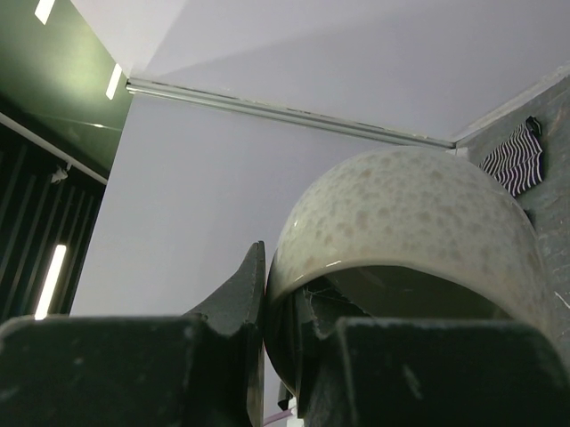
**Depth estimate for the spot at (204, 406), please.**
2.9 cm.

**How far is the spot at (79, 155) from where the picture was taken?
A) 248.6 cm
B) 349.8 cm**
A)

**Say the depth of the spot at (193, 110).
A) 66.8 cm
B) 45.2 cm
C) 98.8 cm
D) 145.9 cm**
C)

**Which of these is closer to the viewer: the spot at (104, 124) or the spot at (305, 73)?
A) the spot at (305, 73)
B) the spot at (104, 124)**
A)

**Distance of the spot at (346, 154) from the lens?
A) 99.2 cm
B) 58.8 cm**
A)

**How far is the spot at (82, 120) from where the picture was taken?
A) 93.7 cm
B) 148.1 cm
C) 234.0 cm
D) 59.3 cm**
C)

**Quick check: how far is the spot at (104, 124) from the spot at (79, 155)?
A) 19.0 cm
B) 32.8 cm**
B)

